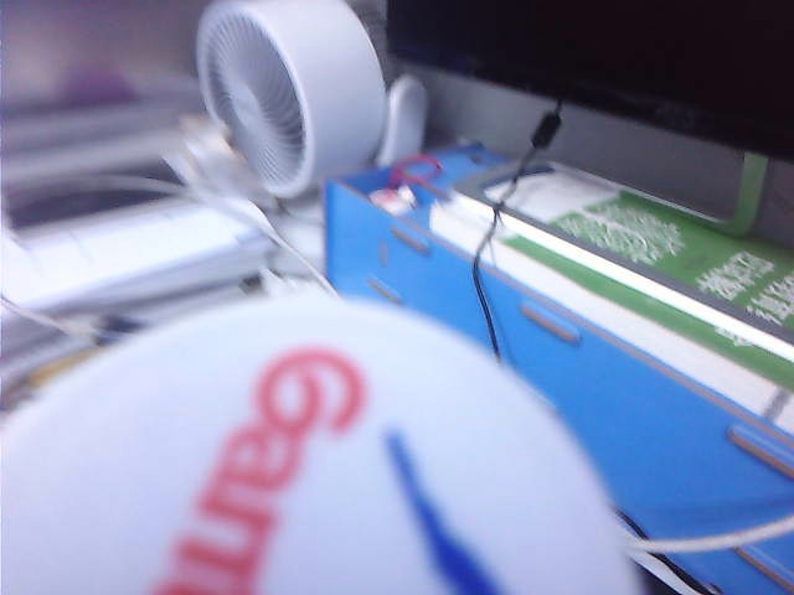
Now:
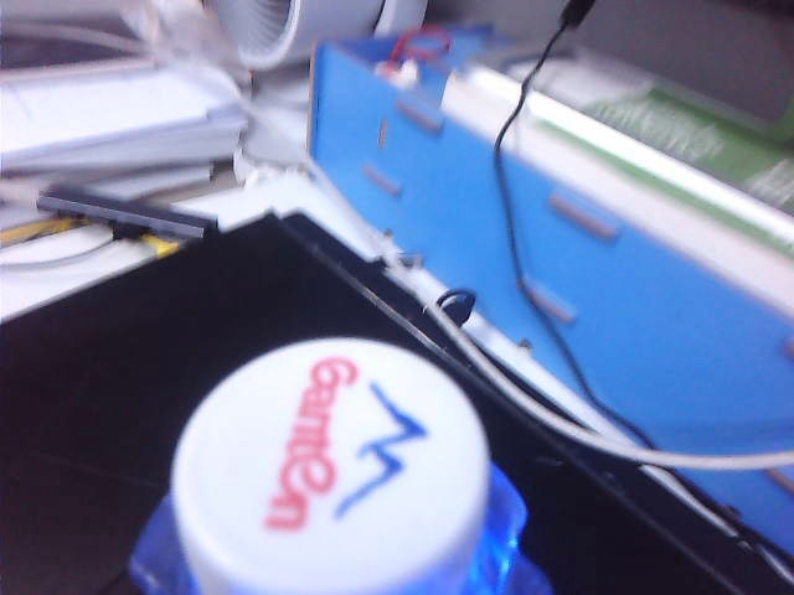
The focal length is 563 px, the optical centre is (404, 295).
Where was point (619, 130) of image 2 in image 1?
[580, 243]
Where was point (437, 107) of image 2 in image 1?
[426, 229]
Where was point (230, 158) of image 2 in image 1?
[257, 275]
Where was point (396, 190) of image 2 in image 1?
[397, 299]
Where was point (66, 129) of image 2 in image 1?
[118, 266]
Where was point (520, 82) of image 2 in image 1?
[493, 205]
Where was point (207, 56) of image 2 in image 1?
[237, 190]
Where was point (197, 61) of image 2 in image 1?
[229, 195]
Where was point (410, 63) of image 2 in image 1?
[405, 188]
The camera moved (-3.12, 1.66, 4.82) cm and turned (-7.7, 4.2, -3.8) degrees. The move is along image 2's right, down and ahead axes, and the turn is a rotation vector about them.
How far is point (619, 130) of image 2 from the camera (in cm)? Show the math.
Match in image 1: (580, 243)
Lens distortion: small
Without the rotation = (580, 243) rotated by (7.7, -4.2, 3.8) degrees = (544, 178)
Parallax in x = 544 - 619 = -75 px
Pixels from centre = 544 - 404 = 140 px
Depth = (focal length * move right - pixels from centre * move ahead) / parallax = (563 * (-3.12) - 140 * 4.82) / (-75) = (-1756.56 - 674.8) / (-75) = -2431.36 / (-75) = 32.4 cm
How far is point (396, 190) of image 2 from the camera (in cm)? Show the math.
Match in image 1: (397, 299)
Lens distortion: small
Without the rotation = (397, 299) rotated by (7.7, -4.2, 3.8) degrees = (358, 221)
Parallax in x = 358 - 396 = -38 px
Pixels from centre = 358 - 404 = -46 px
Depth = (focal length * move right - pixels from centre * move ahead) / parallax = (563 * (-3.12) - (-46) * 4.82) / (-38) = (-1756.56 - (-221.72)) / (-38) = -1534.84 / (-38) = 40.4 cm
